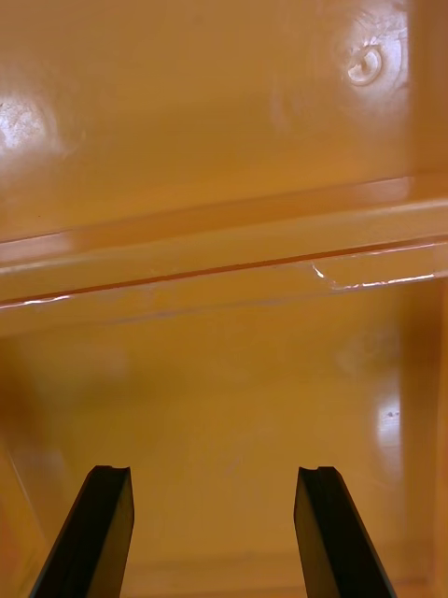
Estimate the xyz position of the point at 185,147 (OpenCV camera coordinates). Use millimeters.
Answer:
(-16, -80, 194)

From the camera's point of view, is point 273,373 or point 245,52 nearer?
point 245,52

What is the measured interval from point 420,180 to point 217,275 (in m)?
0.12

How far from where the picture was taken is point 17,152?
7.79 inches

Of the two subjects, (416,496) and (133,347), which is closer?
(133,347)

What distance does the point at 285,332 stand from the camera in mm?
226

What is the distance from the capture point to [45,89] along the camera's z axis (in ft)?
0.61

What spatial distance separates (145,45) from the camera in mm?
179

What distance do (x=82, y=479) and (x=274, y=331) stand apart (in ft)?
0.59

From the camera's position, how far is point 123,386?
0.792ft

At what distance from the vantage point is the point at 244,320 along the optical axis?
224 mm

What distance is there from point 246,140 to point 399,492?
26.1cm

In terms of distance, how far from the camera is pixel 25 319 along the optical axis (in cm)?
15.8

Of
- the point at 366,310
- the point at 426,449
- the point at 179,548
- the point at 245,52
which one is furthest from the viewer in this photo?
the point at 179,548

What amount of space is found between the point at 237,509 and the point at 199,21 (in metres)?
0.31

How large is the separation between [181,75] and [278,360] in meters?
0.17

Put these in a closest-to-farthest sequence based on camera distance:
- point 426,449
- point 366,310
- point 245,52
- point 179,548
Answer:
point 245,52 < point 366,310 < point 426,449 < point 179,548

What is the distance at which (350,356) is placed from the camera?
0.23 metres

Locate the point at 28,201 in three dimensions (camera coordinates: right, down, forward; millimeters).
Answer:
(-106, -55, 206)

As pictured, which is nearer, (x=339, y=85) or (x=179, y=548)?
(x=339, y=85)

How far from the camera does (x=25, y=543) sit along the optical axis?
27.4cm

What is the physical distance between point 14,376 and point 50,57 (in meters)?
0.19

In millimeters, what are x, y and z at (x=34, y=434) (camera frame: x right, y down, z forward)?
(-128, 96, 257)
